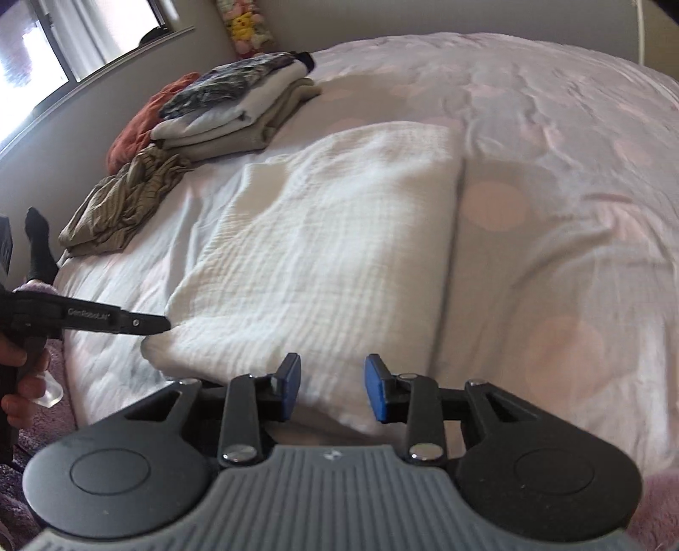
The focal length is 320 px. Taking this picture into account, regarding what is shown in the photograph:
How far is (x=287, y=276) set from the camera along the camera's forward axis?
0.217 metres

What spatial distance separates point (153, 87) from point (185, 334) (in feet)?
6.117

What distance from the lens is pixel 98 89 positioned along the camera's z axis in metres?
1.043

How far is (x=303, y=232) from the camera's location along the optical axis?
25.2 centimetres

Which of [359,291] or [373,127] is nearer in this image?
[359,291]

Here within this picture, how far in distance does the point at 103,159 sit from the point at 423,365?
69.11 inches

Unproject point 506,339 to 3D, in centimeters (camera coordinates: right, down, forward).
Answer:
(11.6, 3.6, 19.2)

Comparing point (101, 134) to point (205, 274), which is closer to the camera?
point (205, 274)

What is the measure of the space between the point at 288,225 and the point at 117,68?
5.822 feet

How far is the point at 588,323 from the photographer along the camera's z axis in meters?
0.176

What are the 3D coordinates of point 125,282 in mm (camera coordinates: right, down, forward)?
(-298, -6, 385)

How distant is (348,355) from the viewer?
0.169m

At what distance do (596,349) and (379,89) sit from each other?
1.936 ft

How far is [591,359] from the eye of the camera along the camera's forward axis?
0.533ft

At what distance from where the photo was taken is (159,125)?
20.53 inches

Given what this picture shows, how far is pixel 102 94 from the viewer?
1.079m

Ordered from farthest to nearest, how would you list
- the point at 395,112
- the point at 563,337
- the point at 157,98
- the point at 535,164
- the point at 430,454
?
the point at 157,98, the point at 395,112, the point at 535,164, the point at 563,337, the point at 430,454
